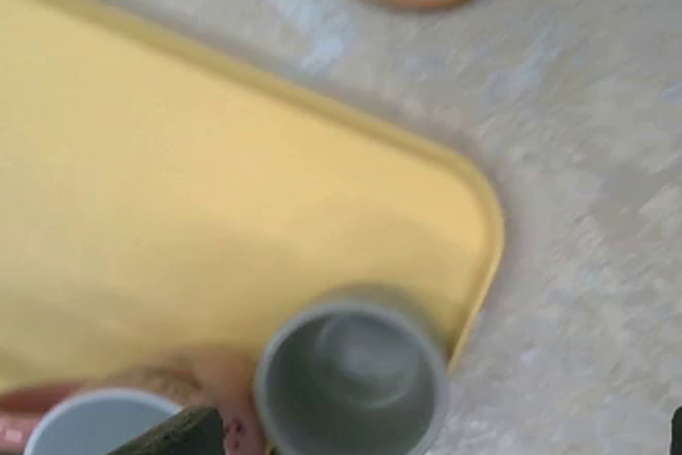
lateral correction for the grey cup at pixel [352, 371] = left
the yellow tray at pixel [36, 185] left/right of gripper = left
